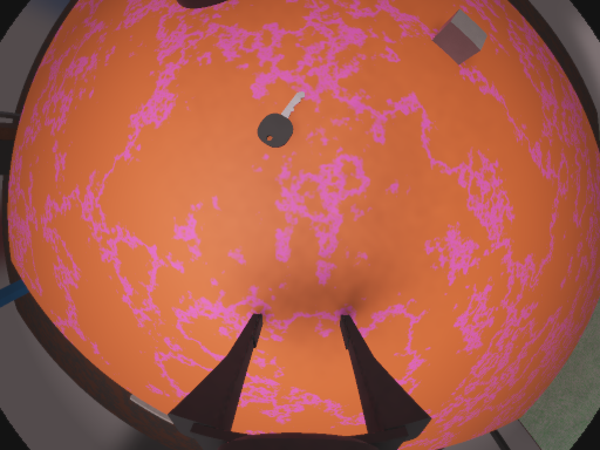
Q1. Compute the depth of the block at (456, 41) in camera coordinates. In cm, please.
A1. Somewhere near 10.4 centimeters.

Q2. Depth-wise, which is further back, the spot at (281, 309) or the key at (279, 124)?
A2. The spot at (281, 309) is deeper.

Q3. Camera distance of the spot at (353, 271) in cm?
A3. I'd say 15.8 centimeters.

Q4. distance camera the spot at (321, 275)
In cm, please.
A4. Depth: 15.9 centimeters.

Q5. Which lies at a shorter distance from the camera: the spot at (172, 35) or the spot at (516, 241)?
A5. The closer one is the spot at (172, 35).

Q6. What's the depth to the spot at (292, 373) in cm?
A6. Around 17.7 centimeters.

